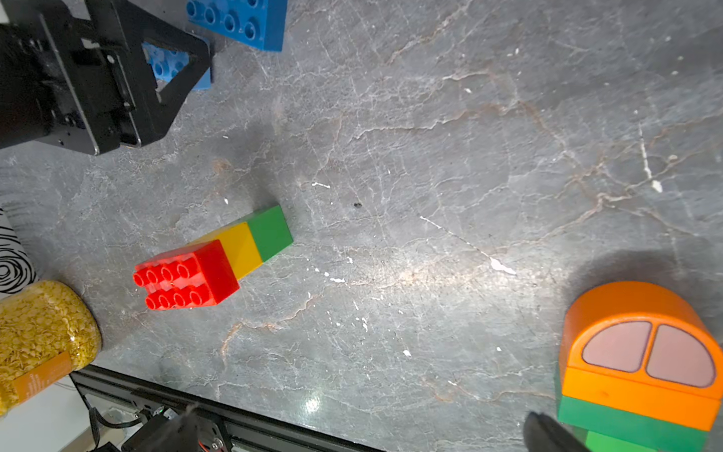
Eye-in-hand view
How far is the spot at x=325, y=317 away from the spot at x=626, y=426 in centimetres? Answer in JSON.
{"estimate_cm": 21.2}
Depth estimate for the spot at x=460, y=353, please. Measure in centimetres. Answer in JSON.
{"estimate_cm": 24.6}
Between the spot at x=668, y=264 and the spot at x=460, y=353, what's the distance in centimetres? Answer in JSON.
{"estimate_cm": 13.2}
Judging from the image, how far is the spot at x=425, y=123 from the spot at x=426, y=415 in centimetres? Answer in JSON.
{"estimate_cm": 22.1}
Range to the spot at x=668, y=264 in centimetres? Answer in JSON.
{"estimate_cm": 17.5}
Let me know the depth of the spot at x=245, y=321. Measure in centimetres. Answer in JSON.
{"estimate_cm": 34.4}
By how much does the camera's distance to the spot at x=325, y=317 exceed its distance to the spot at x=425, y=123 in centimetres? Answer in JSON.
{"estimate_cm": 8.8}
